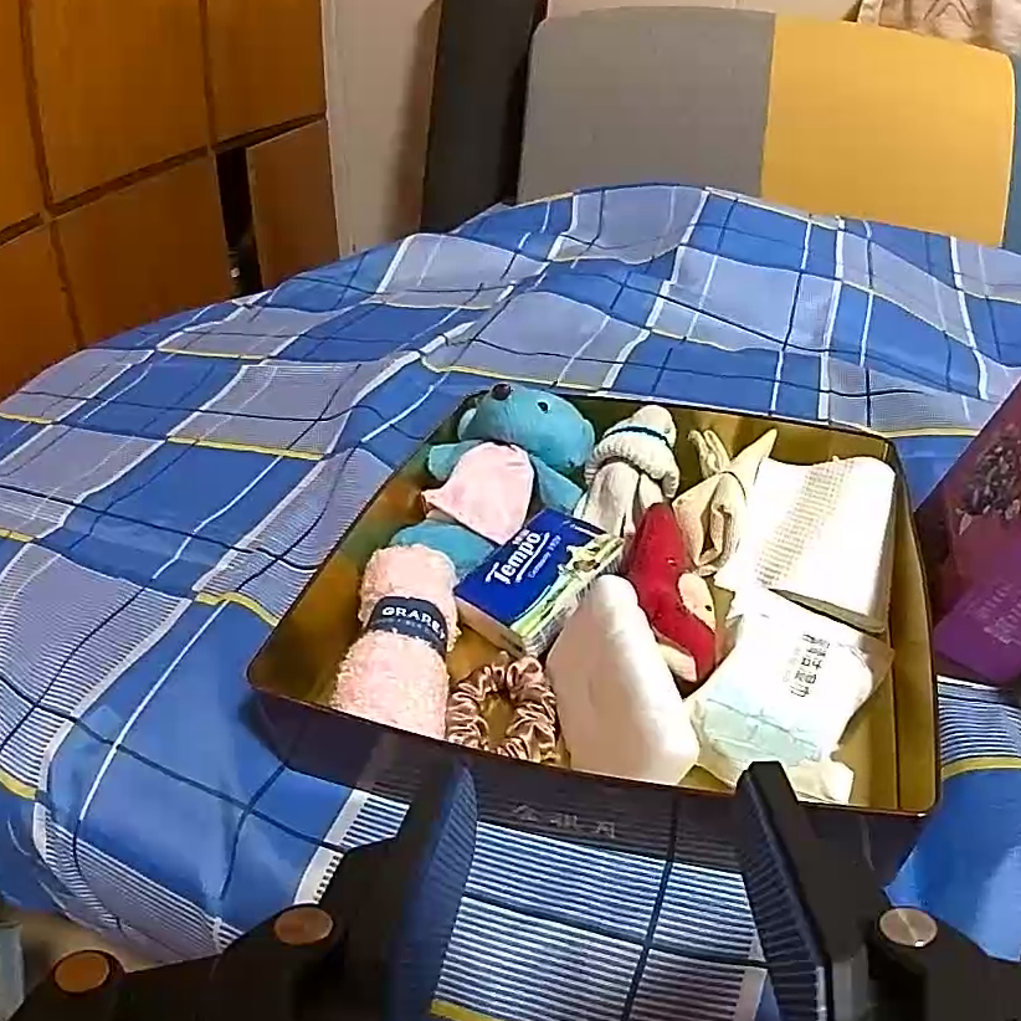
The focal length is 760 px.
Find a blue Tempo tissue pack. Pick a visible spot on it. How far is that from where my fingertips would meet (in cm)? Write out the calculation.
Where the fingertips would meet: at (599, 773), depth ≈ 13.1 cm
Blue Tempo tissue pack: at (540, 579), depth ≈ 36.1 cm
Ahead = object depth - fingertip depth = 36.1 - 13.1 = 23.0 cm
Right of the fingertips ≈ -2.8 cm
Down from the fingertips ≈ -3.2 cm
Total distance = √(ahead² + right² + down²) = √(23.0² + (-2.8)² + (-3.2)²) = 23.4 cm
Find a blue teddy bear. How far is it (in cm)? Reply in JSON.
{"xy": [528, 442], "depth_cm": 43.2}
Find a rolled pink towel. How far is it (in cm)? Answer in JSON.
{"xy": [400, 635], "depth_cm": 31.6}
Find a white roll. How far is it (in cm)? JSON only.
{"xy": [621, 685], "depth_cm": 29.0}
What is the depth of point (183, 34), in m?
0.825
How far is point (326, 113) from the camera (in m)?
1.292
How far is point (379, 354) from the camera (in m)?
0.649
